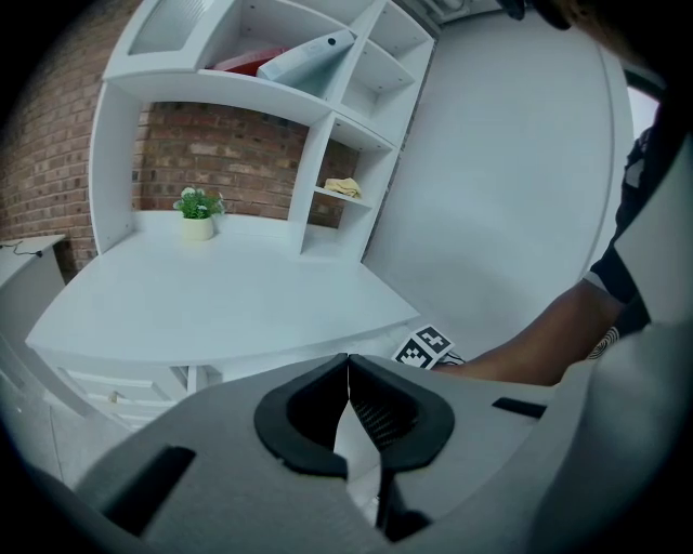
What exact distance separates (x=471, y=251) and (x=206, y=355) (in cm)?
90.3

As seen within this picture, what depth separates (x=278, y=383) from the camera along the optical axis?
0.061 meters

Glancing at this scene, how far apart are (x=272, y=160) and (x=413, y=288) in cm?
94.6

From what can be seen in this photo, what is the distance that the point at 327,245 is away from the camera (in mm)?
773

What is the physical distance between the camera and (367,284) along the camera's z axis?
584 millimetres

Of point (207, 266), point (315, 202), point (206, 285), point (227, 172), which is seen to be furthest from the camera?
point (315, 202)

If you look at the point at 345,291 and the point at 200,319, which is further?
the point at 345,291

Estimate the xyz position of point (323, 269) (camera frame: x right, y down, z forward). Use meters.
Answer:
(-0.080, -0.014, 0.570)

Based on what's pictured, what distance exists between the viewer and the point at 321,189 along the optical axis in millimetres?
497

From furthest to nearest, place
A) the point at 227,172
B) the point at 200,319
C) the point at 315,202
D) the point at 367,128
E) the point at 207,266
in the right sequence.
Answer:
the point at 315,202, the point at 227,172, the point at 367,128, the point at 207,266, the point at 200,319

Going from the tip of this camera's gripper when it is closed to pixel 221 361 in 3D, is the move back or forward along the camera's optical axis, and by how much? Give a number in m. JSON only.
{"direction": "forward", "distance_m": 0.100}

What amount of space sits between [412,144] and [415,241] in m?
0.627

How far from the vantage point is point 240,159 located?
0.537m

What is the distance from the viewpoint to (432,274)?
770mm

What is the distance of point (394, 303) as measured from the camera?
518 mm

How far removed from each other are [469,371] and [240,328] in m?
0.396

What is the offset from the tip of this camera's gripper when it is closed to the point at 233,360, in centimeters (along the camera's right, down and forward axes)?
(-19.4, 9.1, 11.0)

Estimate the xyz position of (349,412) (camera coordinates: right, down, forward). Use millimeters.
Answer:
(7, 305, 295)

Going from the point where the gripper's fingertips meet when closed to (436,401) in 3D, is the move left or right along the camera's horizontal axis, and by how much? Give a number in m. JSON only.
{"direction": "right", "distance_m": 0.025}

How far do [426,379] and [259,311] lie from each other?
1.127 ft

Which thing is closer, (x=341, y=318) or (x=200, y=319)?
(x=200, y=319)

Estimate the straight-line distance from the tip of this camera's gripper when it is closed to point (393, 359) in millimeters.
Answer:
208

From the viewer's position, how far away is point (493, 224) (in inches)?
20.65

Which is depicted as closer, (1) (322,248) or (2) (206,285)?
(2) (206,285)

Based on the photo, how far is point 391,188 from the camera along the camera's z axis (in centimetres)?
97.5

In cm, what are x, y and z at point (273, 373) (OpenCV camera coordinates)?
(-3.6, 4.9, 6.9)

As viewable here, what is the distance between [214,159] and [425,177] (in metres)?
1.020
